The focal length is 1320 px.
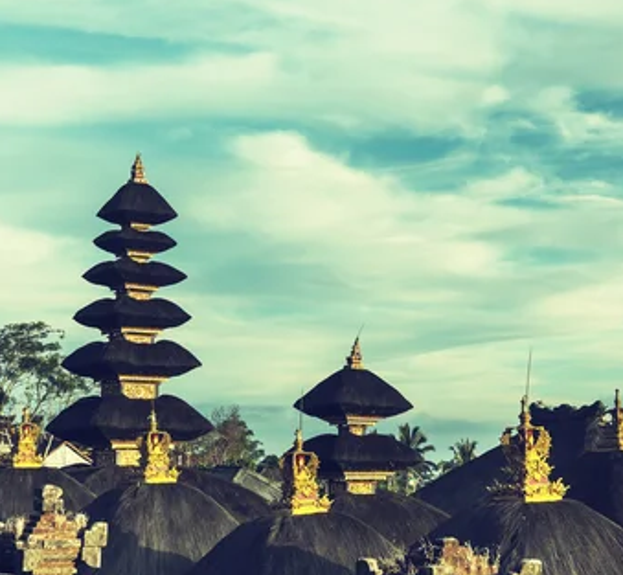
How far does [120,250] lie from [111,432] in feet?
37.6

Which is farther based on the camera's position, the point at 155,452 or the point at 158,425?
the point at 158,425

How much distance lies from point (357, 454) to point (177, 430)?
12.7 m

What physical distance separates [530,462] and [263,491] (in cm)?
3723

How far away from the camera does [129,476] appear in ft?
152

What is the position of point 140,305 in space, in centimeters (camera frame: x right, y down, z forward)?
(-714, 77, 5518)

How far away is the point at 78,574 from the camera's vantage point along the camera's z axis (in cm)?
2195

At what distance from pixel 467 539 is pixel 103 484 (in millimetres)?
23648

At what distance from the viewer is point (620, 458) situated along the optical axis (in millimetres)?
35752

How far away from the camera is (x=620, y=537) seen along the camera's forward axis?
24.0m

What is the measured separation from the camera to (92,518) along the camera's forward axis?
3686 cm

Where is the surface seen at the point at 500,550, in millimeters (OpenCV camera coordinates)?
(3279, 4548, 23095)

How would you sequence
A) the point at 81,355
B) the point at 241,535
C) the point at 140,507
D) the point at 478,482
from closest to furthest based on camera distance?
the point at 241,535, the point at 140,507, the point at 478,482, the point at 81,355

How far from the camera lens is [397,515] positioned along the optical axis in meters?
36.9

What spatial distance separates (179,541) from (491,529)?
12.7 meters

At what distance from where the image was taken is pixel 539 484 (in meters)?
25.0

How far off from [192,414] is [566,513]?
1196 inches

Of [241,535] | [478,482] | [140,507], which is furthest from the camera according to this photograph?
[478,482]

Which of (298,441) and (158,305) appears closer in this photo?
(298,441)

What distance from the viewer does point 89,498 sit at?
41.1m

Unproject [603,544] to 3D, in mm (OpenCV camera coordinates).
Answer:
(5122, 4505, 23357)

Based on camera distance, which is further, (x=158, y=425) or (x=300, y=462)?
(x=158, y=425)

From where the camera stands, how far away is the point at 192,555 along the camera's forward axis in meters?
34.3
